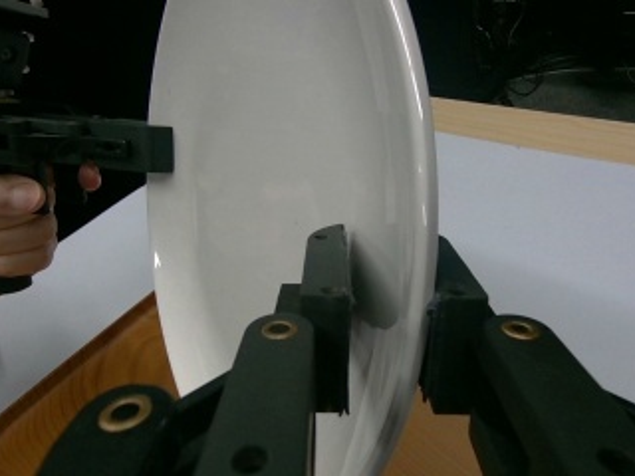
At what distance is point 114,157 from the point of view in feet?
0.734

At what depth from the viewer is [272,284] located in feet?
0.552

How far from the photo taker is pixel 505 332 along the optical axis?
0.069 meters

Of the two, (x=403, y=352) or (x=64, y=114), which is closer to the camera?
(x=403, y=352)

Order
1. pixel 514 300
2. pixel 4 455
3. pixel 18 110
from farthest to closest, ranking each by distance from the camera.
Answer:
pixel 4 455
pixel 514 300
pixel 18 110

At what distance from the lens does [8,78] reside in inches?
9.91

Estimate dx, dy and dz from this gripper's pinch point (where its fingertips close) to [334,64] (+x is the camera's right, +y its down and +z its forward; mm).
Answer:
(-9, -53, 3)

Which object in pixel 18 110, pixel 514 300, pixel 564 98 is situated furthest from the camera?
pixel 564 98

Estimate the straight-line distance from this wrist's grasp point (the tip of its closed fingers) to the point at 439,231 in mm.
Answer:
266

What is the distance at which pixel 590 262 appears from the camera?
29.3cm

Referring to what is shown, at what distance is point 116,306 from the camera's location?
0.423m

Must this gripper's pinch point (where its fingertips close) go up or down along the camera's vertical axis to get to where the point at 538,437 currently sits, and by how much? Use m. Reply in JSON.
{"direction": "down", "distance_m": 0.017}

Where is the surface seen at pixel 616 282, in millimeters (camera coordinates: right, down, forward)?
(198, 30, 275)

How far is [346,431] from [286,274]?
7.1 centimetres

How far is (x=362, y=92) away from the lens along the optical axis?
100 millimetres

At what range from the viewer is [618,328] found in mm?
254

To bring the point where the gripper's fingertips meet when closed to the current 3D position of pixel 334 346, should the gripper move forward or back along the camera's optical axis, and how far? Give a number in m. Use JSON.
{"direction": "back", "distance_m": 0.037}

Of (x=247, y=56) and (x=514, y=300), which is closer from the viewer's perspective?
(x=247, y=56)

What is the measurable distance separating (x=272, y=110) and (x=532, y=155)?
0.320 meters

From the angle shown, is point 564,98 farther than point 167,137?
Yes

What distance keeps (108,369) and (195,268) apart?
193mm

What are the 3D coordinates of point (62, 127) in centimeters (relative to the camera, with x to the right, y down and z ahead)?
(-12.6, -5.4, 21.7)

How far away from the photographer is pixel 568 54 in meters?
1.812

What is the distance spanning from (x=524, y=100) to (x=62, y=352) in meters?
1.822

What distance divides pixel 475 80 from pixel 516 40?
9.79 inches

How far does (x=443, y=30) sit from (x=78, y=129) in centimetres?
177.7

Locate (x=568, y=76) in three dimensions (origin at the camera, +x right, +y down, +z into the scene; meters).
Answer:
(1.045, -0.673, 1.739)
